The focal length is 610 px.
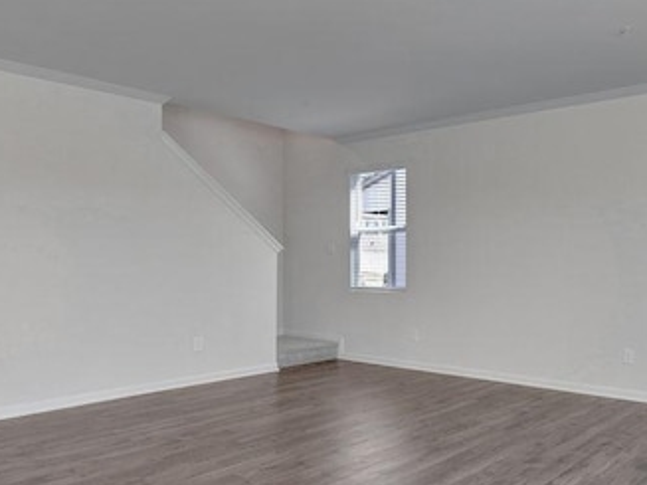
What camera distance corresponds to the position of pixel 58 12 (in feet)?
12.5

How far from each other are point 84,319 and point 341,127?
10.2 feet

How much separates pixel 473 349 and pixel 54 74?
14.0ft

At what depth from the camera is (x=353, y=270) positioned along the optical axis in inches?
278

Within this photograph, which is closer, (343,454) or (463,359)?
(343,454)

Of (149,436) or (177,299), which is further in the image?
(177,299)

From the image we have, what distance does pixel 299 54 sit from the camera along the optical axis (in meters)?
4.29

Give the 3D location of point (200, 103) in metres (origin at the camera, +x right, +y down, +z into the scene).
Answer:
(-1.07, -1.26, 5.83)

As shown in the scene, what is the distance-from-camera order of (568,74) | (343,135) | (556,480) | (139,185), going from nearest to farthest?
(556,480) < (568,74) < (139,185) < (343,135)

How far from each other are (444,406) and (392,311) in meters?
1.98

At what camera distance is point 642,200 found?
4644 mm

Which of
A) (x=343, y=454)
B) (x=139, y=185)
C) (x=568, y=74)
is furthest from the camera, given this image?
(x=139, y=185)

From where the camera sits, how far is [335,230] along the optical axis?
727 centimetres

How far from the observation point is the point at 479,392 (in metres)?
5.13

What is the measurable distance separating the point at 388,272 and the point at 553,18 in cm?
375

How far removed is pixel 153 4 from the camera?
3.60 meters

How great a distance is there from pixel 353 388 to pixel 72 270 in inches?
98.4

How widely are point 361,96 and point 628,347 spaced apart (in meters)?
3.08

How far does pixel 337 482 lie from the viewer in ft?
10.5

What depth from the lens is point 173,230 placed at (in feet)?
18.9

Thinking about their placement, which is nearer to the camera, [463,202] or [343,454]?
[343,454]

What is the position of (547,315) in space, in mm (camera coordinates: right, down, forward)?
(2013, 658, 5233)

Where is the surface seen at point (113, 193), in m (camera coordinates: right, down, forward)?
(-1.70, -0.41, 5.43)
